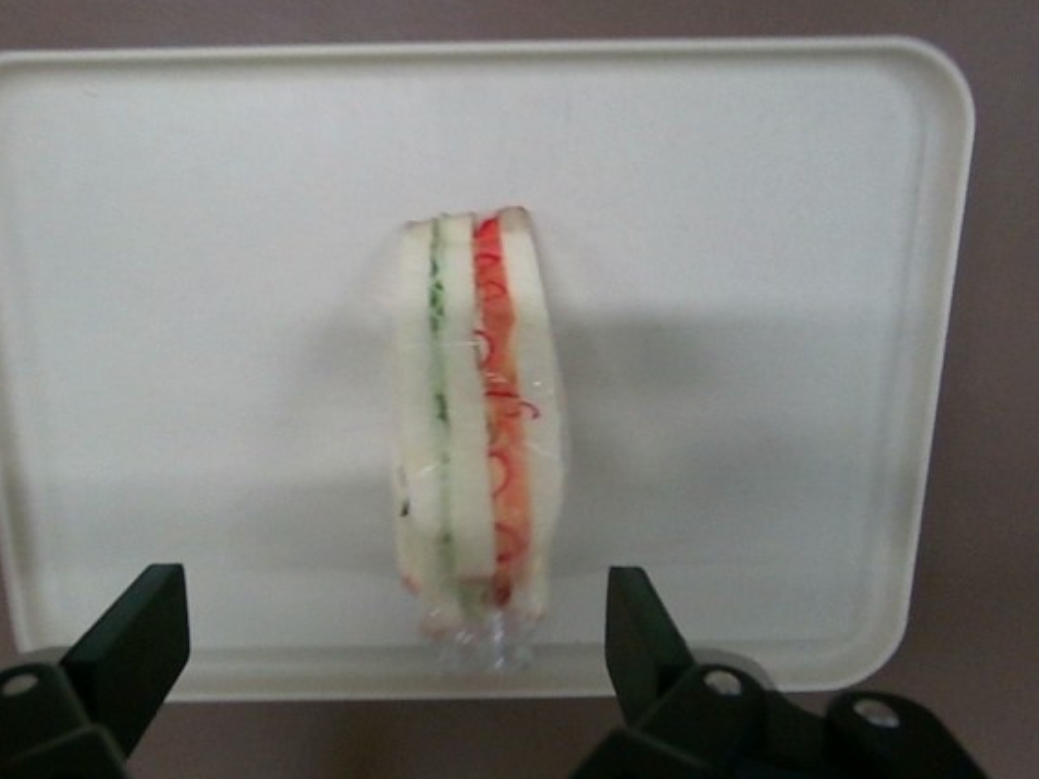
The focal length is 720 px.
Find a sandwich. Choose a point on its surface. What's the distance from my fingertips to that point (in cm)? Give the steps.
Where the fingertips would meet: at (402, 576), depth ≈ 16.3 cm
Sandwich: at (475, 449), depth ≈ 21.5 cm
Forward = object depth − fingertip depth = 21.5 − 16.3 = 5.2 cm
Right of the fingertips ≈ 1.8 cm
Down from the fingertips ≈ -2.2 cm
Straight-line distance = √(forward² + right² + down²) = √(5.2² + 1.8² + (-2.2)²) = 5.9 cm
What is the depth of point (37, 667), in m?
0.109
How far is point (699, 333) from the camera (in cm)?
28.1
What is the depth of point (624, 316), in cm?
28.0
